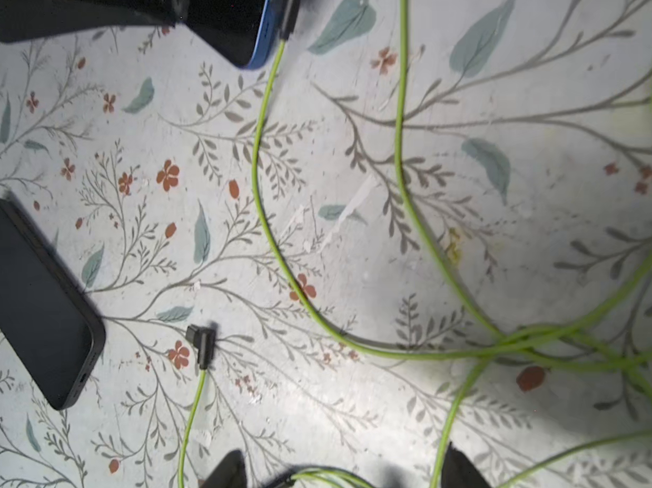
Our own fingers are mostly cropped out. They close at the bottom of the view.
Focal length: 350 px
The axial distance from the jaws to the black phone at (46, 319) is 13.3 centimetres.
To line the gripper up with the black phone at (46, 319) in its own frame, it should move 20.2 centimetres to the left and 4.4 centimetres down.
